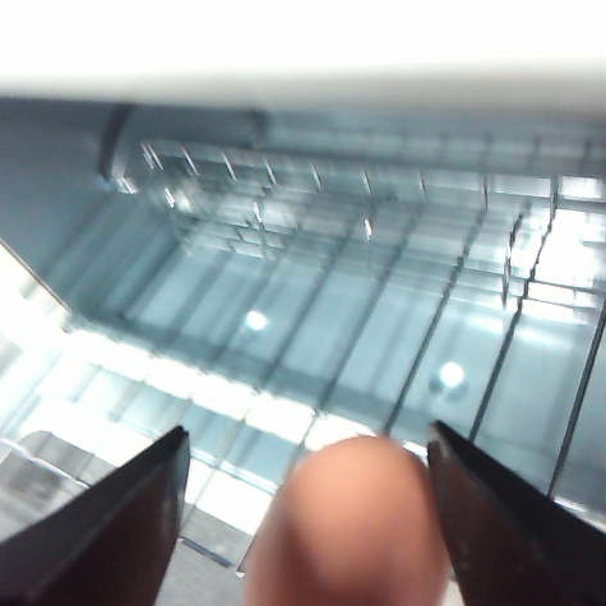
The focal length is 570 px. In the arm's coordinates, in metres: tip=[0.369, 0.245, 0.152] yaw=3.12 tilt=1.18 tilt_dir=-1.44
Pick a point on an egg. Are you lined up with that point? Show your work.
Egg: pixel (345, 524)
Going straight down, the gripper lands at: (319, 454)
Offset right in the image ≈ 0.006 m
Offset up in the image ≈ -0.018 m
Image right, in the arm's axes = (cos(yaw), sin(yaw)) = (cos(3.12), sin(3.12)) = (-1.000, 0.022)
Image up, in the arm's axes = (-sin(yaw), cos(yaw)) = (-0.022, -1.000)
Move = offset right × image right + offset up × image up = 0.006 × (-1.000, 0.022) + (-0.018) × (-0.022, -1.000) = (-0.006, 0.018) m
New position = tip + move = (0.369, 0.245) + (-0.006, 0.018) = (0.363, 0.263) m
Distance to move = √((-0.006)² + 0.018²) = 0.019 m
Lined up (within 0.02 m)? 0.019 < 0.02, so yes
